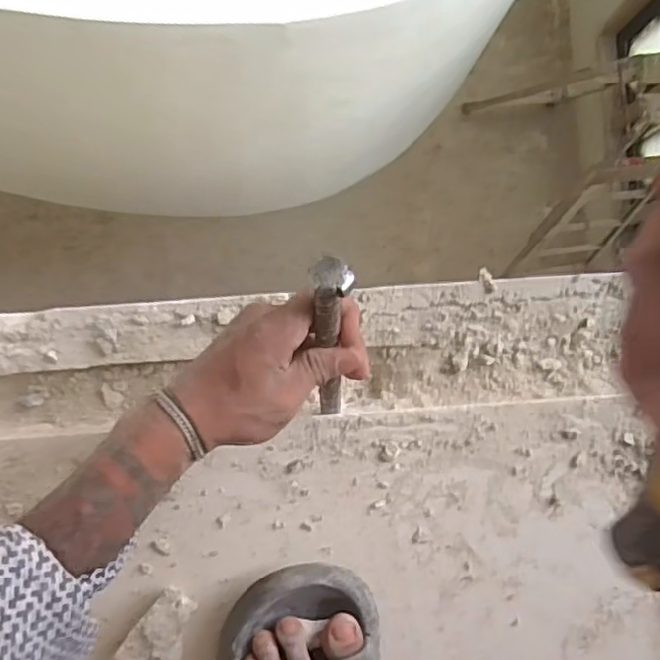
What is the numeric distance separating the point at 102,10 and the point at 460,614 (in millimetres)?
918

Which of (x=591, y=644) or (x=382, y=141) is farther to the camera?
(x=382, y=141)

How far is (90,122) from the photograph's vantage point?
1.333 m

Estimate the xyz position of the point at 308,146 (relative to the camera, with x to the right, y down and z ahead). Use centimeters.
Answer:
(-5.8, -49.8, 171.2)

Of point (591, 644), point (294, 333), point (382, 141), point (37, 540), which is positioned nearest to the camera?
point (37, 540)

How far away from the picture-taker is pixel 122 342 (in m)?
0.534

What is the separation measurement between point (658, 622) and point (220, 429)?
40.9 cm

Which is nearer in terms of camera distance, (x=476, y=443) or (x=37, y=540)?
(x=37, y=540)

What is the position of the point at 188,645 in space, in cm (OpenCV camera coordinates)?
(-11.1, 24.8, 49.6)

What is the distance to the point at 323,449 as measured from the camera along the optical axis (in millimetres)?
502

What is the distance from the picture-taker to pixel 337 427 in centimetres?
50.3

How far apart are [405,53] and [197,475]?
137.7cm

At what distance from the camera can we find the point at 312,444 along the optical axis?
50.1 cm

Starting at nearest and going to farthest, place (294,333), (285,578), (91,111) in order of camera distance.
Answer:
(294,333) < (285,578) < (91,111)

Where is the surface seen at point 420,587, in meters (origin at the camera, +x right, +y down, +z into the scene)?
(0.073, 0.206, 0.504)

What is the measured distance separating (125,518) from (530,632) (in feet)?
1.126

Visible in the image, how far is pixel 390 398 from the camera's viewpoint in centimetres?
54.3

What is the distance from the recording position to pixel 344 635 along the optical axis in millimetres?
461

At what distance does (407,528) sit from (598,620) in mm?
177

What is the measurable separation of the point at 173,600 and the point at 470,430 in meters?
0.264

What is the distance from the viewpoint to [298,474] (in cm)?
50.0

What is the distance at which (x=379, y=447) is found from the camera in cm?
50.5

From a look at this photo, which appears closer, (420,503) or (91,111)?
(420,503)
